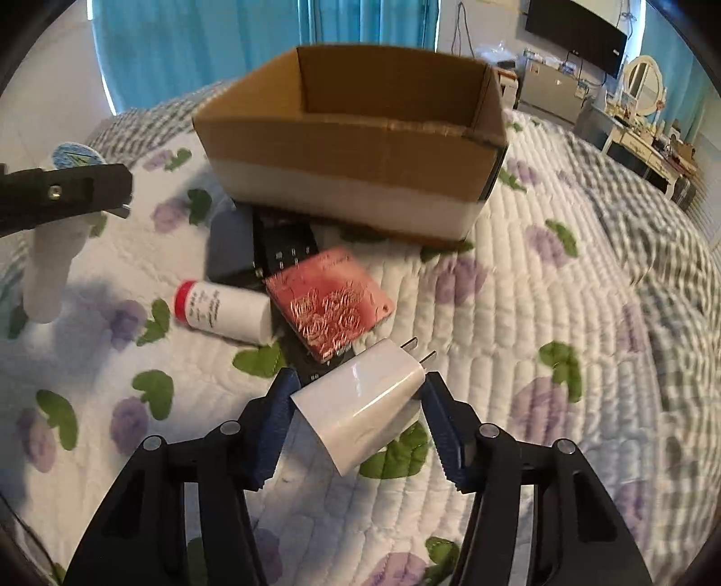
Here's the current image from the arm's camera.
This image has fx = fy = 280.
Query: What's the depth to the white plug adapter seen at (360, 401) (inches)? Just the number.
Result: 4.0
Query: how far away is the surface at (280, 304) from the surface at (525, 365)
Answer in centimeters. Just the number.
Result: 16.4
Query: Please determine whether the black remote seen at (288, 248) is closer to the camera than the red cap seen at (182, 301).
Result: No.
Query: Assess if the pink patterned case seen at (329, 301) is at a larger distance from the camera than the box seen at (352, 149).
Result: Yes.
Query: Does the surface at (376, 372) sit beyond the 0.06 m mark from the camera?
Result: Yes.
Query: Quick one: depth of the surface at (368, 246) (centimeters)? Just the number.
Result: 22.4
